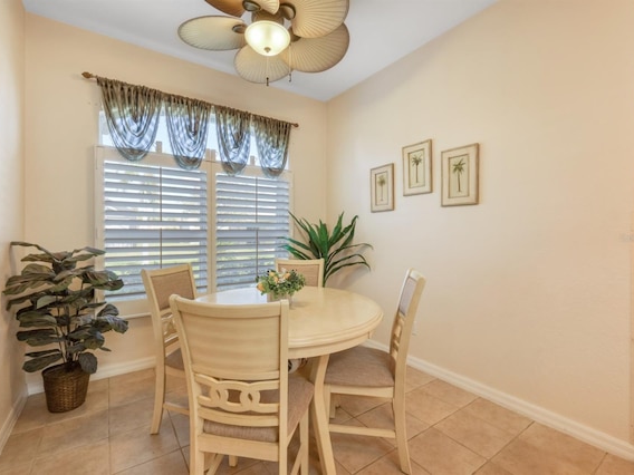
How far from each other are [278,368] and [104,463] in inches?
50.3

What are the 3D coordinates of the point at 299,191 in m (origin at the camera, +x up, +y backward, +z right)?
(0.55, -3.50, -0.21)

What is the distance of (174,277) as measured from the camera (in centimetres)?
192

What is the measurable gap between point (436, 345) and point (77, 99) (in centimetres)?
354

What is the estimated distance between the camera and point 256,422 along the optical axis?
1.06 meters

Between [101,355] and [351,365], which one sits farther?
[101,355]

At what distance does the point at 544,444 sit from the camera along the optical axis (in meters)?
1.74

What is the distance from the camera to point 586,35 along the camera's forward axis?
1772mm

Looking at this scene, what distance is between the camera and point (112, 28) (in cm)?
231

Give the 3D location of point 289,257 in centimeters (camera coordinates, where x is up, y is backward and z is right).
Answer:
(-23, -344, -33)

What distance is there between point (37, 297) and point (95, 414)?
0.85 m

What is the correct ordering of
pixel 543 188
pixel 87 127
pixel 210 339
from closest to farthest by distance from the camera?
pixel 210 339 → pixel 543 188 → pixel 87 127

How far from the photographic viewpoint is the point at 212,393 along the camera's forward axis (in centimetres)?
106

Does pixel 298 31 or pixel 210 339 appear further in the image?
pixel 298 31

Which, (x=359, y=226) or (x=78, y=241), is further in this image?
(x=359, y=226)

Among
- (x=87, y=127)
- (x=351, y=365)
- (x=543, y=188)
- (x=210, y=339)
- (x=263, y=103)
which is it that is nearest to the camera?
(x=210, y=339)

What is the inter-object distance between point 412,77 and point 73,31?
2.83 m

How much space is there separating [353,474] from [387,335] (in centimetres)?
165

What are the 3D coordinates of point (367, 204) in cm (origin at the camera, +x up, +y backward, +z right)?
(35, -317, 53)

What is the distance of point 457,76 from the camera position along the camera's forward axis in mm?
2396

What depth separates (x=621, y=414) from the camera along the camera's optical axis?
1.67 meters

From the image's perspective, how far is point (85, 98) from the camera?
7.53 feet

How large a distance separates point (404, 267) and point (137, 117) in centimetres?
267
